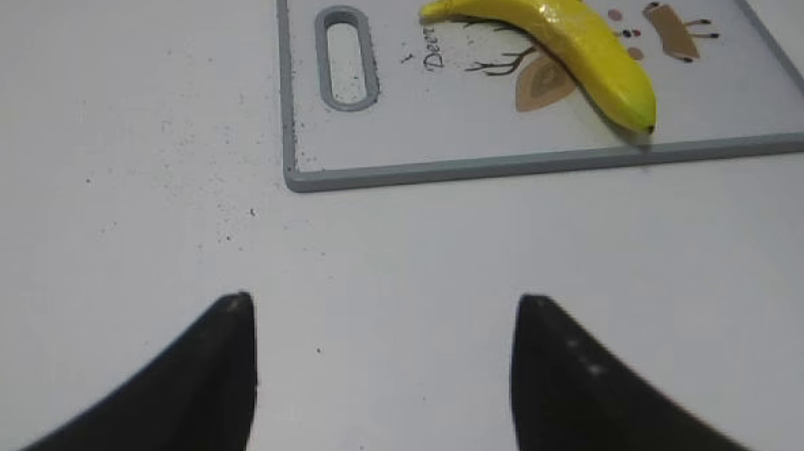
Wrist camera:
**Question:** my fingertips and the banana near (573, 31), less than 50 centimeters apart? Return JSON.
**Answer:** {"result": true}

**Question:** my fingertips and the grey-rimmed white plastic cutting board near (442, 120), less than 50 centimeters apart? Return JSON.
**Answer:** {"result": true}

